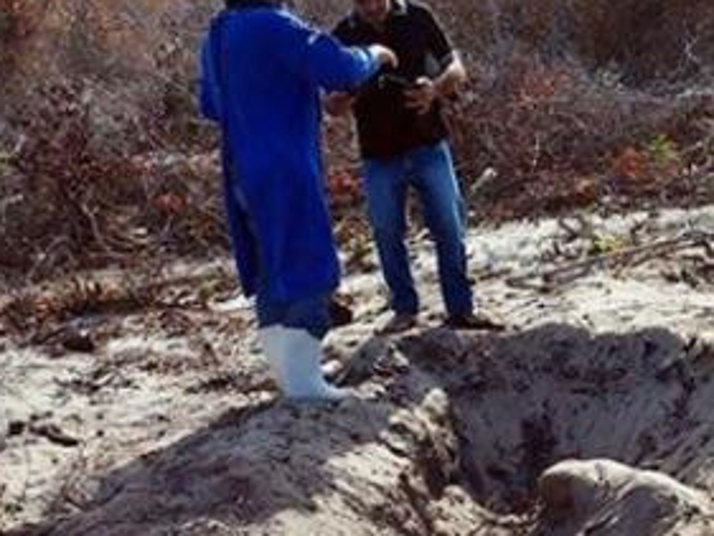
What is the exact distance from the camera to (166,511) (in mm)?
5275

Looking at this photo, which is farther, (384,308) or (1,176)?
(1,176)

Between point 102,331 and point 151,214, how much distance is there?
104 inches

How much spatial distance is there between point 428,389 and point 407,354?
10.3 inches

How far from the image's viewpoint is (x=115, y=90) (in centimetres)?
1365

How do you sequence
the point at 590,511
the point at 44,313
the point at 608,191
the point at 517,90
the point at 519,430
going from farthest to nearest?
the point at 517,90
the point at 608,191
the point at 44,313
the point at 519,430
the point at 590,511

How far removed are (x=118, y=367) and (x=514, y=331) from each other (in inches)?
71.1

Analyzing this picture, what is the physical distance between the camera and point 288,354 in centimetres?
610

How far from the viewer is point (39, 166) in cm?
1043

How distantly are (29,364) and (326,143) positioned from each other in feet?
15.1

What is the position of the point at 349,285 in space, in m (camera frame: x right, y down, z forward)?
(-0.04, 0.09, 8.36)

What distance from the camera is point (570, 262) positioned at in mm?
8108

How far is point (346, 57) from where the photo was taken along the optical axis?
5.83 m

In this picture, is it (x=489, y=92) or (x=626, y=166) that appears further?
(x=489, y=92)

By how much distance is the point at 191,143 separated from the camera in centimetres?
1230

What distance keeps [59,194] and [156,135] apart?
6.28 ft

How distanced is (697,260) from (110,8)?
1092 centimetres

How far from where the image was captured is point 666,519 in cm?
512

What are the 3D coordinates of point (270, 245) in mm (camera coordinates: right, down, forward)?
(-320, -83, 5992)

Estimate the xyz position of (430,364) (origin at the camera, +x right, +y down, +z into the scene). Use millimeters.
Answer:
(308, 403, 6642)

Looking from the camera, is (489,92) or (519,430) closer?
(519,430)

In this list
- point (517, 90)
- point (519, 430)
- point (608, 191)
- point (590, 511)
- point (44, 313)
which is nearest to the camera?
point (590, 511)

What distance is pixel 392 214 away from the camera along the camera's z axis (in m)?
6.89
